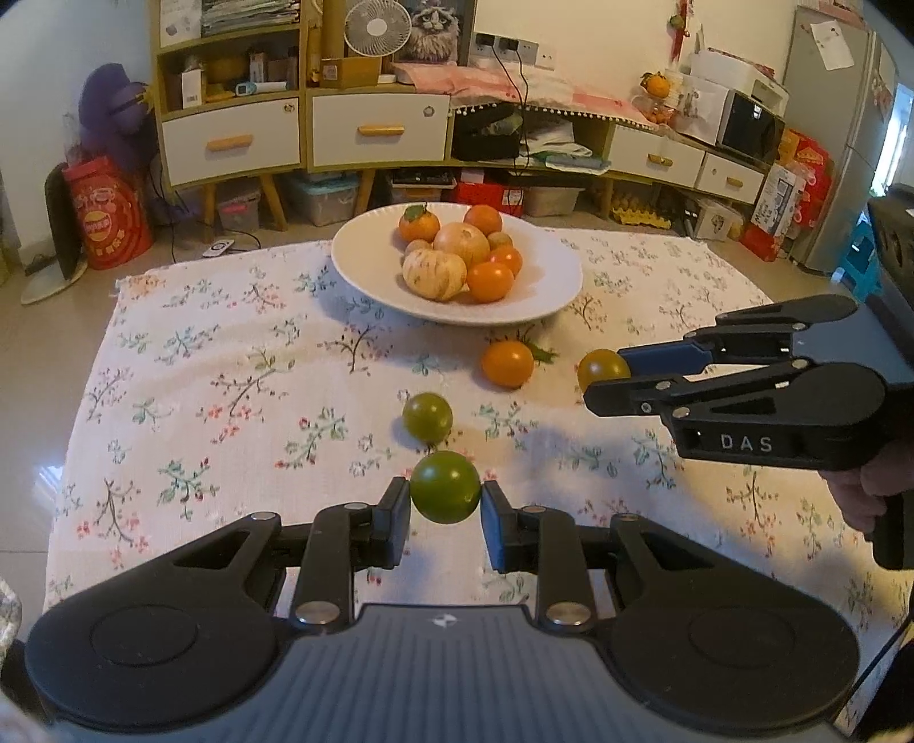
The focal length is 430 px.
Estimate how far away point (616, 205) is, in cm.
139.7
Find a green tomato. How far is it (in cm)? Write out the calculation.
Location: (445, 488)
Endpoints: (445, 451), (445, 523)
Span in the image = 523 - 451 = 72 px
Physical span ≈ 2.6 cm
Distance = focal length * physical span / span in the image = 430 * 2.6 / 72 = 15.5 cm
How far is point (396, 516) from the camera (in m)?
0.12
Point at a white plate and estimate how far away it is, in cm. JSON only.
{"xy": [366, 251], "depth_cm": 34.6}
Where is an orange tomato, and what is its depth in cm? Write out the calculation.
Location: (490, 282)
Endpoints: (466, 282), (513, 282)
Span in the image = 513 - 466 = 47 px
Physical span ≈ 3.8 cm
Distance = focal length * physical span / span in the image = 430 * 3.8 / 47 = 34.8 cm
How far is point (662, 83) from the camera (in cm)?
113.1
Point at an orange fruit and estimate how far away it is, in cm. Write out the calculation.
Location: (484, 218)
Endpoints: (469, 208), (501, 229)
Span in the image = sqrt((501 - 469)^2 + (229 - 208)^2) = 38 px
Physical span ≈ 3.6 cm
Distance = focal length * physical span / span in the image = 430 * 3.6 / 38 = 40.7 cm
